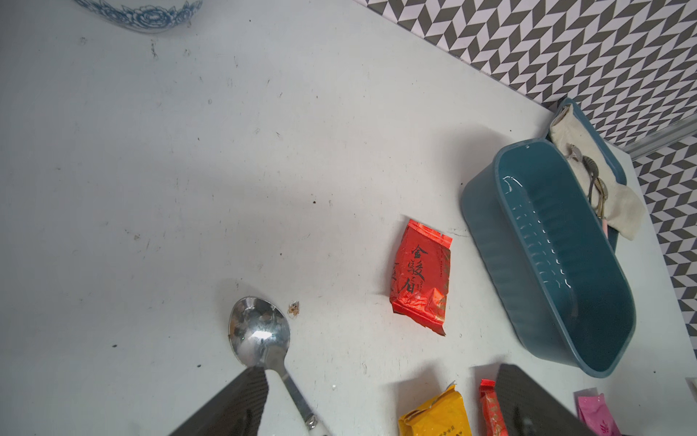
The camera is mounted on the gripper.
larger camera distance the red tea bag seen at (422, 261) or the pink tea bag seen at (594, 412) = the pink tea bag
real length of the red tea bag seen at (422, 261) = 8.7 centimeters
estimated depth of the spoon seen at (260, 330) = 16.1 centimeters
